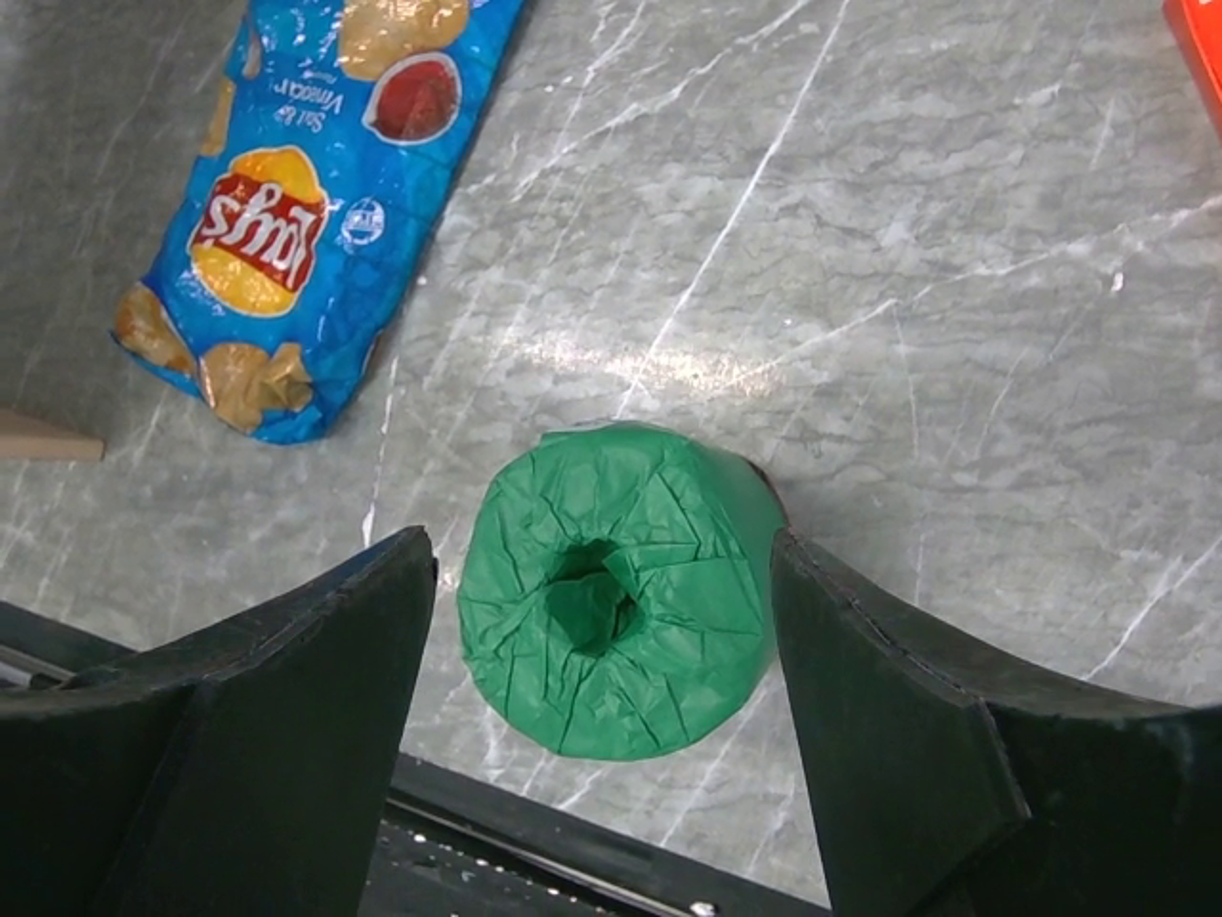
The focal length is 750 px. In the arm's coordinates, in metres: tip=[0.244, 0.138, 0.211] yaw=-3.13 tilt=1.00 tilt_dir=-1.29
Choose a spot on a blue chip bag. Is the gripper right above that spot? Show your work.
Blue chip bag: at (350, 106)
Going straight down, the gripper lands at: (722, 533)
Gap right in the image: about -0.227 m
Gap up in the image: about 0.226 m
Image right, in the arm's axes = (cos(yaw), sin(yaw)) = (cos(-3.13), sin(-3.13)) = (-1.000, -0.012)
Image up, in the arm's axes = (-sin(yaw), cos(yaw)) = (0.012, -1.000)
Move = gap right * image right + gap up * image up = -0.227 * (-1.000, -0.012) + 0.226 * (0.012, -1.000) = (0.230, -0.223) m
Goal = tip + move = (0.244, 0.138) + (0.230, -0.223) = (0.474, -0.085) m
Distance to move = sqrt(0.230^2 + (-0.223)^2) = 0.320 m
Lined up (within 0.02 m)? 0.320 >= 0.02, so no
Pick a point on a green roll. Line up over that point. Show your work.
Green roll: at (587, 673)
Going straight down, the gripper lands at: (722, 533)
Gap right in the image: about -0.046 m
Gap up in the image: about -0.046 m
Image right, in the arm's axes = (cos(yaw), sin(yaw)) = (cos(-3.13), sin(-3.13)) = (-1.000, -0.012)
Image up, in the arm's axes = (-sin(yaw), cos(yaw)) = (0.012, -1.000)
Move = gap right * image right + gap up * image up = -0.046 * (-1.000, -0.012) + (-0.046) * (0.012, -1.000) = (0.045, 0.047) m
Goal = tip + move = (0.244, 0.138) + (0.045, 0.047) = (0.289, 0.185) m
Distance to move = sqrt(0.045^2 + 0.047^2) = 0.065 m
Lined up before the move (within 0.02 m)? 0.065 >= 0.02, so no
